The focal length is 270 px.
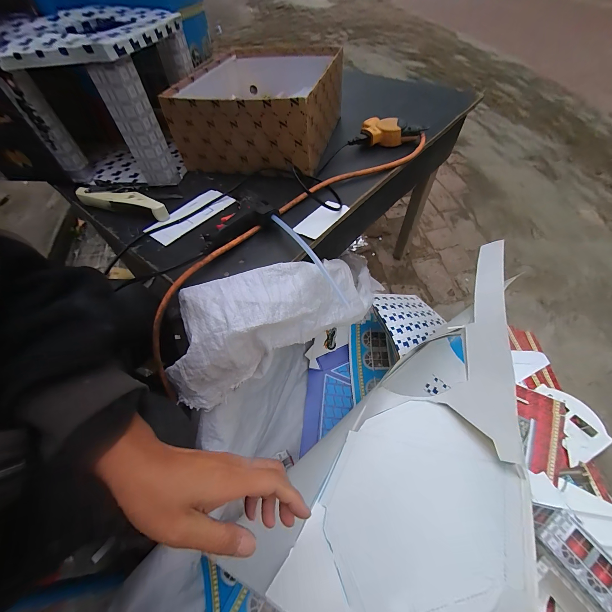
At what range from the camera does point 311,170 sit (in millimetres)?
458

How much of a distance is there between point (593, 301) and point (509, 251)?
28.3 centimetres

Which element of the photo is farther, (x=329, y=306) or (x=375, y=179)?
(x=375, y=179)

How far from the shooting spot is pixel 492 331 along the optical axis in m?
0.432

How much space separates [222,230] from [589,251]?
51.93 inches

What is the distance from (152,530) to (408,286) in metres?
0.919

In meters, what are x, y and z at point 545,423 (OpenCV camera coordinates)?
(0.571, 0.279, 0.648)

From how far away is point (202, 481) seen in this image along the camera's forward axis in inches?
8.25

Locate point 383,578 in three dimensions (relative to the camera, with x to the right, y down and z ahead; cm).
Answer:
(8.2, 28.6, 28.6)

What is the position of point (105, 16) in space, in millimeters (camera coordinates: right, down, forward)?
(-311, -450, 423)

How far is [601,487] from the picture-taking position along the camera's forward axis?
1.915 ft

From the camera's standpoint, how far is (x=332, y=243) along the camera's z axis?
533mm

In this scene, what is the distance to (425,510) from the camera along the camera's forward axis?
1.075ft

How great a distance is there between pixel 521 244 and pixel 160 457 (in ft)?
4.087

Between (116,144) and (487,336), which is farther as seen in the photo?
(116,144)

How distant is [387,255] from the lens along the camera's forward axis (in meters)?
1.033

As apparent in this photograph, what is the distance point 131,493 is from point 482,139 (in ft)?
6.080

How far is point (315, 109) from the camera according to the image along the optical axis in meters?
0.411

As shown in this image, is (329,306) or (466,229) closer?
(329,306)

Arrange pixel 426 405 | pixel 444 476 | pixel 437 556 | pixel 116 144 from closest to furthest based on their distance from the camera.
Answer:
pixel 437 556 → pixel 444 476 → pixel 426 405 → pixel 116 144

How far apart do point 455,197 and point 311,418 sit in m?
1.111

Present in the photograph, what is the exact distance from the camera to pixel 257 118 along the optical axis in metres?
0.402

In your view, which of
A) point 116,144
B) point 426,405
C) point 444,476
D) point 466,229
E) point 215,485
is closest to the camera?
point 215,485
